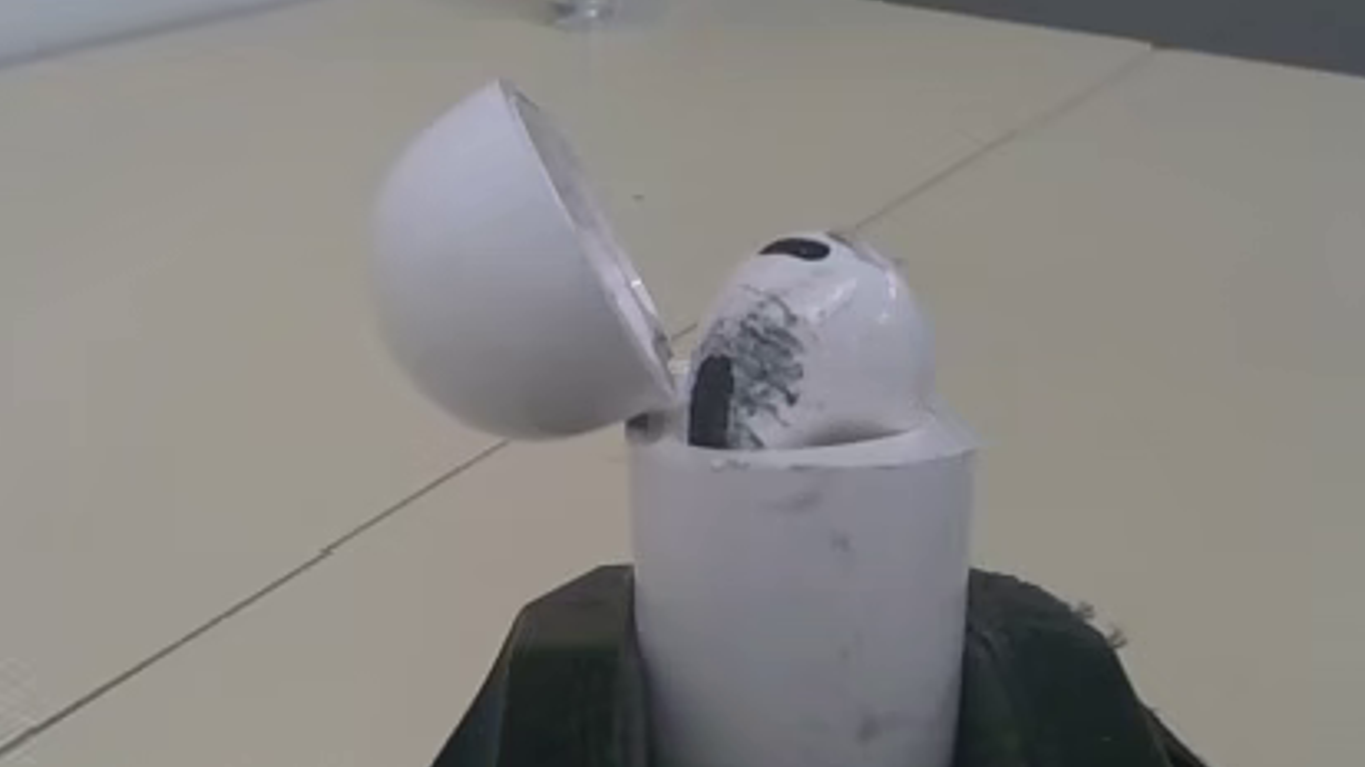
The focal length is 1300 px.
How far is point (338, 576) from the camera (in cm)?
26.1
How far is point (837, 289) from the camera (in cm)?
7.3
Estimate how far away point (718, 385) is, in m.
0.073
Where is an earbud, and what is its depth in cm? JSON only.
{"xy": [814, 358], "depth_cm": 7.2}
